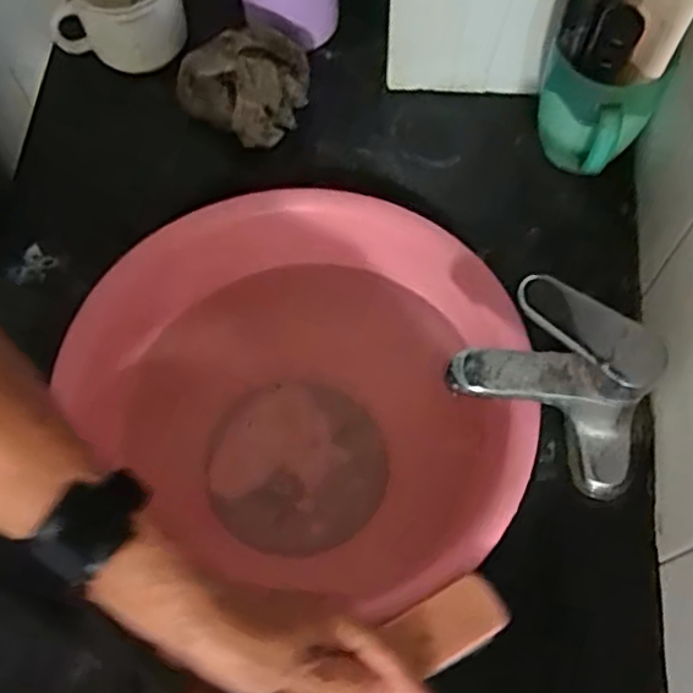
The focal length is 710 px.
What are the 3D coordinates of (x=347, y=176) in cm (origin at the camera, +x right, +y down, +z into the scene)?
(0.0, -13.5, 60.8)

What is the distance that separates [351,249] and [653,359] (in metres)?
0.264

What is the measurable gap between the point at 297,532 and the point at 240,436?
91mm

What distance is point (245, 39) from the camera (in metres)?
0.595

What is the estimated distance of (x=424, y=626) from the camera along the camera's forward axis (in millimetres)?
413

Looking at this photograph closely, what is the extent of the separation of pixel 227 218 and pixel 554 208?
0.261 meters

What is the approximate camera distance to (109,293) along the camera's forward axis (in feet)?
1.914

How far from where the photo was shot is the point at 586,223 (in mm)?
577

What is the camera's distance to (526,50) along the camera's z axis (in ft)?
1.939

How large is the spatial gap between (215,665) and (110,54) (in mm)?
543

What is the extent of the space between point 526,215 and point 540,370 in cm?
18.1

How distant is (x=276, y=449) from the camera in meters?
0.570

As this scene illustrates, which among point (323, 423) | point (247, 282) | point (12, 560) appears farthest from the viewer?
point (247, 282)

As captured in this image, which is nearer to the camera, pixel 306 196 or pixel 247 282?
pixel 306 196

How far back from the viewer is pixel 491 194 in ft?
1.971

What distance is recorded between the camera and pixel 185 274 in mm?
600

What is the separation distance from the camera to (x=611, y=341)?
43.2 centimetres

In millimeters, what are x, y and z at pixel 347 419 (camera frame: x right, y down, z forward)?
(0, 64, 595)

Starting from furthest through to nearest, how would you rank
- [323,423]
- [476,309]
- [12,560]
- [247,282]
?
1. [247,282]
2. [323,423]
3. [476,309]
4. [12,560]

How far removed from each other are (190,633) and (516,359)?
26.5 centimetres

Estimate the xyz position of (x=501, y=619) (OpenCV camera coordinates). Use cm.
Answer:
(9.3, 16.5, 40.9)

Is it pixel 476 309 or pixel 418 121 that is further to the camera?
pixel 418 121

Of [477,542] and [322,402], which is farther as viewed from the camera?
[322,402]
